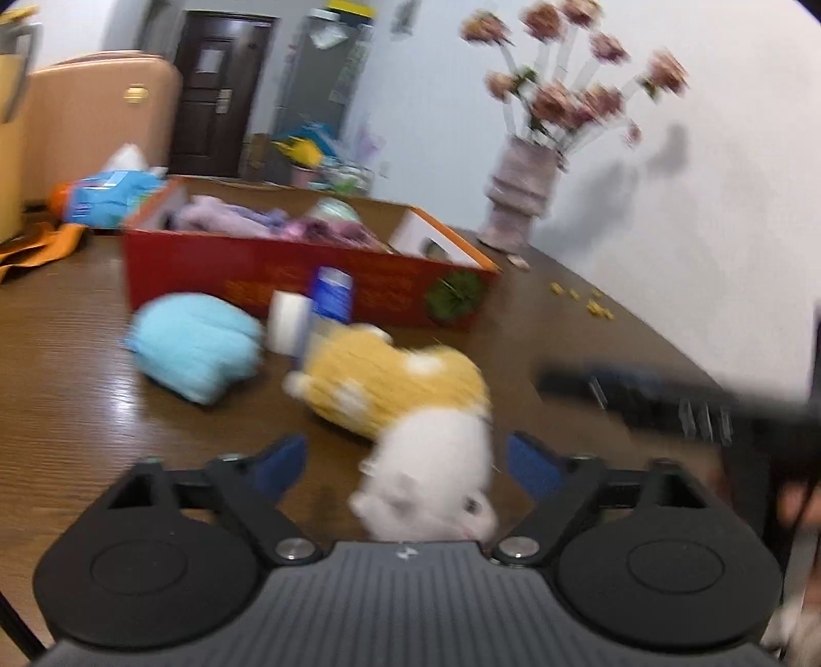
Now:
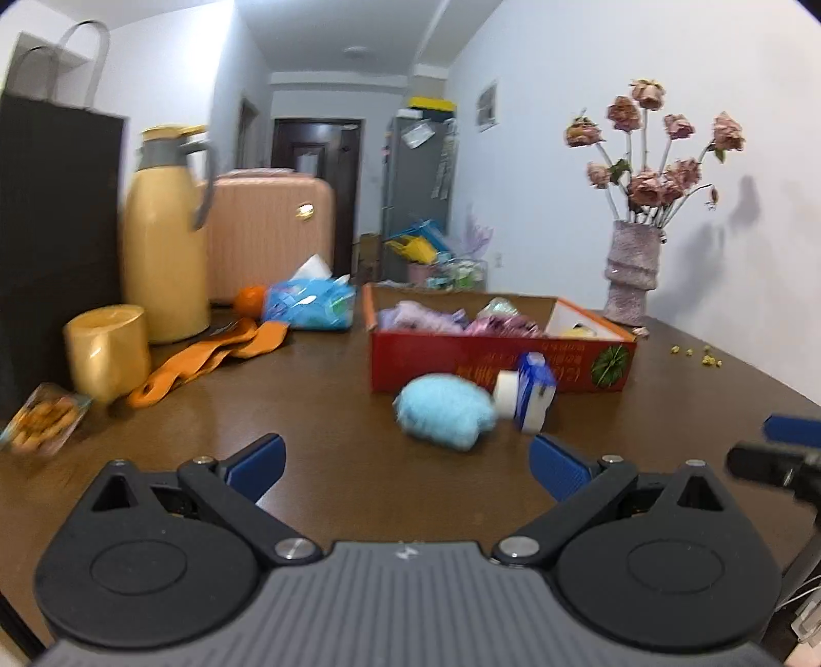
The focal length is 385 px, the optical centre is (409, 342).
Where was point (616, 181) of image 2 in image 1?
[517, 91]
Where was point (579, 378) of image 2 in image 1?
[407, 309]
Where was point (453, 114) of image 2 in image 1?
[371, 21]
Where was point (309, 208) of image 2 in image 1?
[141, 91]
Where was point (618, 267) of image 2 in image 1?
[502, 186]
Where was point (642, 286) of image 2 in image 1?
[527, 211]
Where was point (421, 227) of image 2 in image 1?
[311, 129]
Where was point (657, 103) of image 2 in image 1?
[591, 21]
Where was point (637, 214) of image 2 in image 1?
[536, 133]
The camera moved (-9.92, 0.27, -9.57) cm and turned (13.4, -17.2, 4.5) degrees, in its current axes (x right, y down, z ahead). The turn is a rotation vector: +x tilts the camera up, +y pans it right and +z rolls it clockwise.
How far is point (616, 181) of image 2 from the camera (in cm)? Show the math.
Same point in image 1: (517, 91)
Lens distortion: too large to triangulate
Estimated depth ≈ 67.4 cm
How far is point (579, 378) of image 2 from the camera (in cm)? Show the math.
Same point in image 1: (407, 309)
Lens distortion: too large to triangulate
Estimated depth ≈ 42.1 cm
